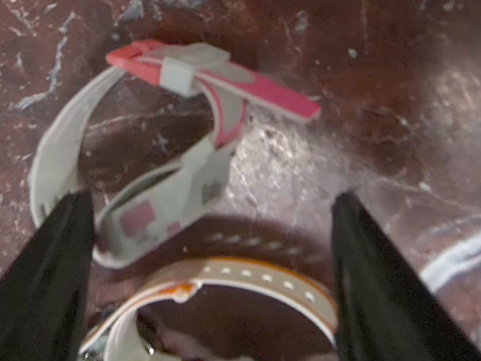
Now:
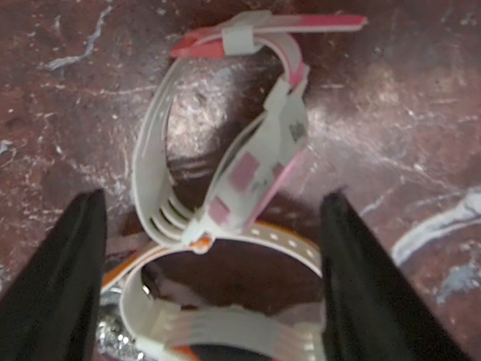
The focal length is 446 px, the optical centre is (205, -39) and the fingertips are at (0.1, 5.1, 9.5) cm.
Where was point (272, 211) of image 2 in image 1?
[267, 247]
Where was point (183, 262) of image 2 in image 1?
[181, 309]
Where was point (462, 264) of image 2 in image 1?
out of view
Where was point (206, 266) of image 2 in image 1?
[206, 313]
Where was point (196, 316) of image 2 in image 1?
out of view
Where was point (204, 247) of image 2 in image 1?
[185, 294]
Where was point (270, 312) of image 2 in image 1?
out of view
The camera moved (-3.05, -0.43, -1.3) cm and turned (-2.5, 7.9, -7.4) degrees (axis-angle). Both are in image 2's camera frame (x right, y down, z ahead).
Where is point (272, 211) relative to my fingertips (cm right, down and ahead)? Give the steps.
In image 1: (267, 247)
Lens distortion: small
Corrected for the turn = (267, 247) rotated by (2.5, -7.9, 7.4) degrees = (170, 221)
Parallax in x = 170 - 272 = -102 px
Pixels from centre = 170 - 205 = -35 px
Depth = (focal length * move right - pixels from centre * move ahead) / parallax = (446 * (-3.05) - (-35) * (-1.3)) / (-102) = (-1360.3 - 45.5) / (-102) = -1405.8 / (-102) = 13.8 cm
Right of the camera ≈ 2.1 cm
Down from the camera ≈ 7.2 cm
From the fingertips = (right, down, depth) - fingertips = (2.1, 7.2, 13.8) - (0.1, 5.1, 9.5) = (2.0, 2.1, 4.3) cm
Would the fingertips close on that exact spot? no
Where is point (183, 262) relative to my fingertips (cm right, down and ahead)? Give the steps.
In image 1: (181, 309)
Lens distortion: small
Corrected for the turn = (181, 309) rotated by (2.5, -7.9, 7.4) degrees = (77, 277)
Parallax in x = 77 - 183 = -106 px
Pixels from centre = 77 - 205 = -128 px
Depth = (focal length * move right - pixels from centre * move ahead) / parallax = (446 * (-3.05) - (-128) * (-1.3)) / (-106) = (-1360.3 - 166.4) / (-106) = -1526.7 / (-106) = 14.4 cm
Right of the camera ≈ -0.7 cm
Down from the camera ≈ 9.1 cm
From the fingertips = (right, down, depth) - fingertips = (-0.7, 9.1, 14.4) - (0.1, 5.1, 9.5) = (-0.8, 4.0, 4.9) cm
Would the fingertips close on that exact spot? no
